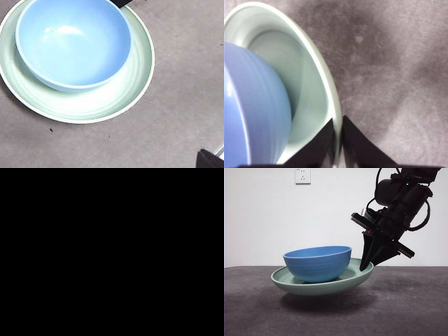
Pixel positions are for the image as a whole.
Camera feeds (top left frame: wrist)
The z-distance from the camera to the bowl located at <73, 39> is 18.0 in.
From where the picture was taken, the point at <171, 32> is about 20.8 in away.
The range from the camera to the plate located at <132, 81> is 17.6 in.
